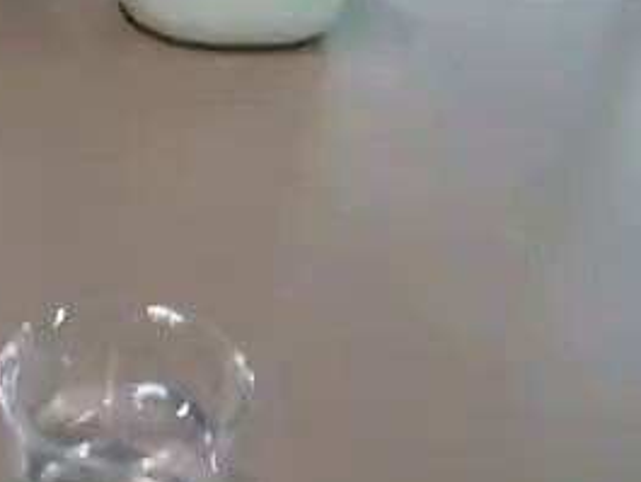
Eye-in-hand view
- distance camera the spot at pixel (584, 425)
Answer in centimeters.
- 28.2cm
- Estimate how far from the lens the spot at pixel (211, 308) is. Answer in centimeters.
- 29.9cm
- Of the spot at pixel (349, 163) and the spot at pixel (446, 427), which one is farther from the camera?
- The spot at pixel (349, 163)
